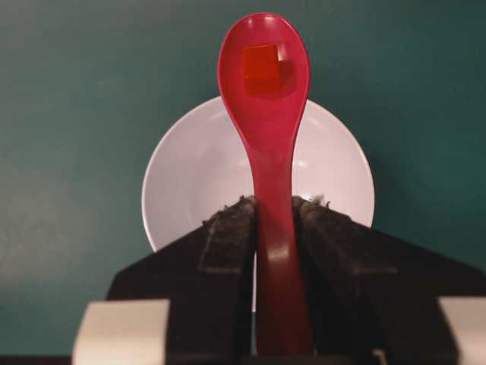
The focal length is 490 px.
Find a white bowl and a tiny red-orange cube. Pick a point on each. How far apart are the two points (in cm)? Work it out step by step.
White bowl: pixel (183, 182), depth ≈ 35.8 cm
Tiny red-orange cube: pixel (262, 68), depth ≈ 16.3 cm
Offset in the image plane ≈ 6.0 cm
Depth offset = 35.8 - 16.3 = 19.5 cm
Total distance = √(offset in the image plane² + depth offset²) = √(6.0² + 19.5²) = 20.4 cm
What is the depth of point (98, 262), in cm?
38.3
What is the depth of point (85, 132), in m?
0.420
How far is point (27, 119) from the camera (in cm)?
42.9
